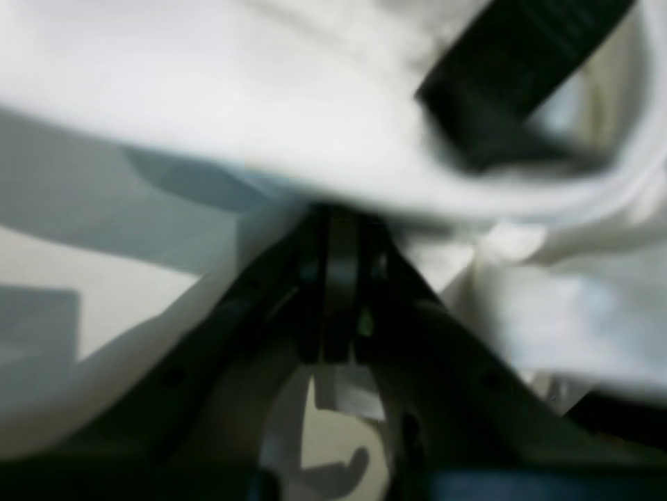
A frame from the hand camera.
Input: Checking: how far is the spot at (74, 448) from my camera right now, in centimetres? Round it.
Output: 5
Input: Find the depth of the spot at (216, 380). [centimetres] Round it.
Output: 6
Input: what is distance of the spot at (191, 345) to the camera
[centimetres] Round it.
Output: 7
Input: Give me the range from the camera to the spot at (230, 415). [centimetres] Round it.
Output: 7
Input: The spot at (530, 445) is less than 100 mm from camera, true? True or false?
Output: True
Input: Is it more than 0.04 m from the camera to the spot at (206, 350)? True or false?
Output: True
